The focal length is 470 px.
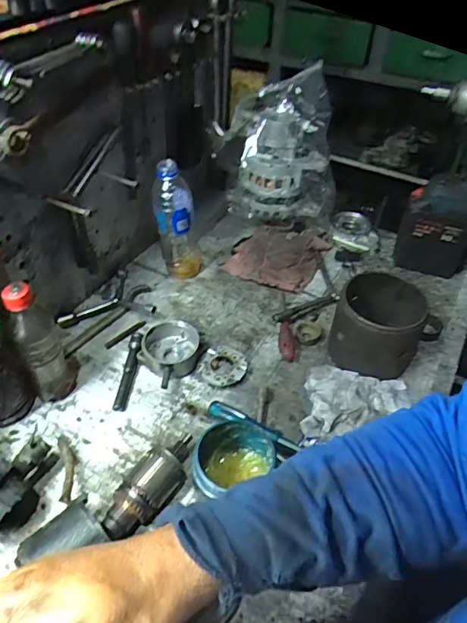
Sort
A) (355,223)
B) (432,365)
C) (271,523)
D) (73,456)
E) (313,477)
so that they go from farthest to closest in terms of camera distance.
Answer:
(355,223), (432,365), (73,456), (313,477), (271,523)

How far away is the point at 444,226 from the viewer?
2.585ft

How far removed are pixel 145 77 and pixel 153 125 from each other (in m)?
0.082

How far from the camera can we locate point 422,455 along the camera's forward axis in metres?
0.327

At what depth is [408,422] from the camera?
35.3 centimetres

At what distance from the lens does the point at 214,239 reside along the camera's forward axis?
0.922 m

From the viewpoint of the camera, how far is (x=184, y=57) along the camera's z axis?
72.8cm

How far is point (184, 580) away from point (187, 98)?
74.2 centimetres

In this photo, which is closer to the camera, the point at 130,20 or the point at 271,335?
the point at 130,20

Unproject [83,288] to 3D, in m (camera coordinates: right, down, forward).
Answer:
(-0.246, -0.038, 0.761)

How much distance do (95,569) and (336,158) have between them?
1522 mm

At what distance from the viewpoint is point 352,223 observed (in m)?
0.950

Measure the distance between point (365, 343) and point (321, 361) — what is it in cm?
10.5

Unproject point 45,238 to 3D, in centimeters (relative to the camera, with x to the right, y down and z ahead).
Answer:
(-27.0, -10.5, 66.6)

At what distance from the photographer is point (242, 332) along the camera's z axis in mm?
753

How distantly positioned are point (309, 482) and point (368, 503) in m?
0.040

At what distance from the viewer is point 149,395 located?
2.179 feet

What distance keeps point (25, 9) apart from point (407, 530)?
0.619m

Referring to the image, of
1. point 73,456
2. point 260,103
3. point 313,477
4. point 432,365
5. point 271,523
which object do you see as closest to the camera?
point 271,523

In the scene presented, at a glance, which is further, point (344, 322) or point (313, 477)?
point (344, 322)

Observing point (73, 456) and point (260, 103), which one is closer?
point (73, 456)

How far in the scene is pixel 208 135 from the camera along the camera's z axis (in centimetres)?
90.7

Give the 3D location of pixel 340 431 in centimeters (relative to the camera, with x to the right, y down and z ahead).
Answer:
(14.0, 15.8, 61.3)
